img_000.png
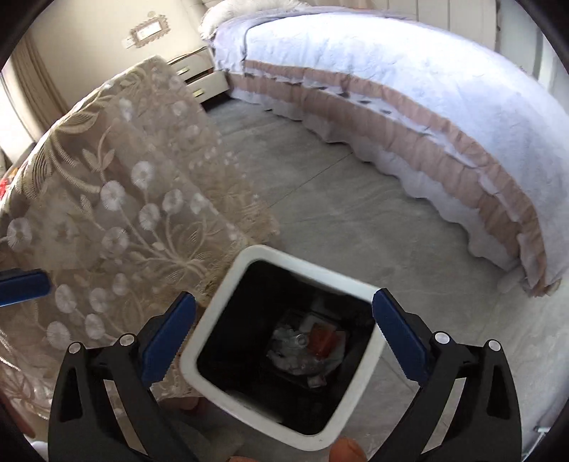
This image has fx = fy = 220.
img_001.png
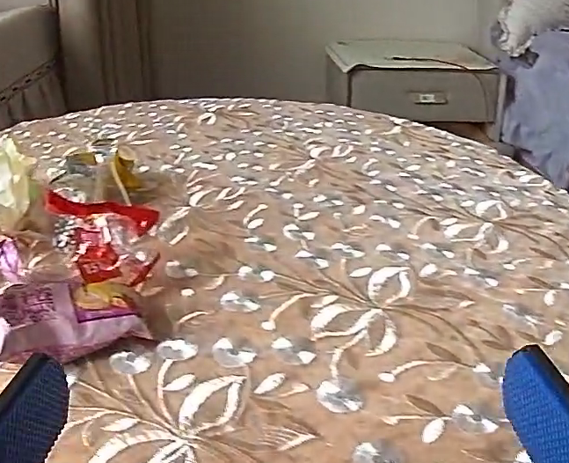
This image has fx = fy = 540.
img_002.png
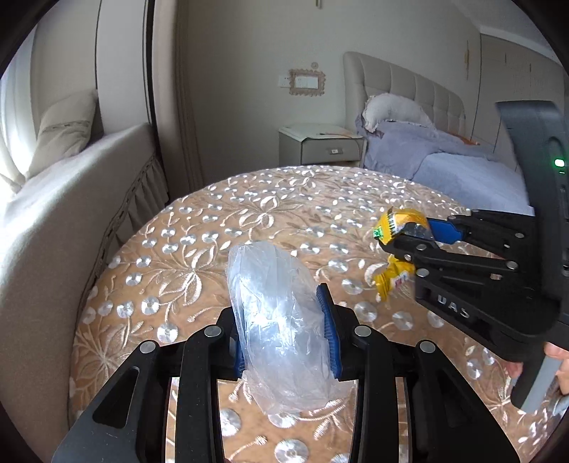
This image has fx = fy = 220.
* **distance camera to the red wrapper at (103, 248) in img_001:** 33 cm.
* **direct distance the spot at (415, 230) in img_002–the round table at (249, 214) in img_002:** 25 cm.
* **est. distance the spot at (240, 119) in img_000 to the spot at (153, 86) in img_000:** 100 cm.
